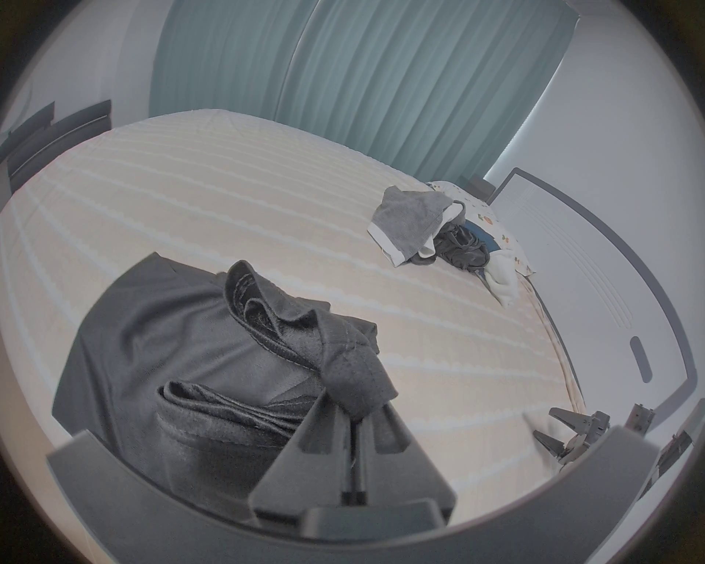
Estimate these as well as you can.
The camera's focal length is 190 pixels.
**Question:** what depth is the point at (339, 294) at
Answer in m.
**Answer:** 0.252 m

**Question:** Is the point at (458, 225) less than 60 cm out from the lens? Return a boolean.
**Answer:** true

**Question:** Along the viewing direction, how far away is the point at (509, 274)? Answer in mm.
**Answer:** 414 mm

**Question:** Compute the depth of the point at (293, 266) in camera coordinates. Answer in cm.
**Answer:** 25.1 cm

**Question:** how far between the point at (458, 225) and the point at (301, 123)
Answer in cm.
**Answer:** 145.7 cm

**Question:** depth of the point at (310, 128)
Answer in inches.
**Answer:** 46.9 in

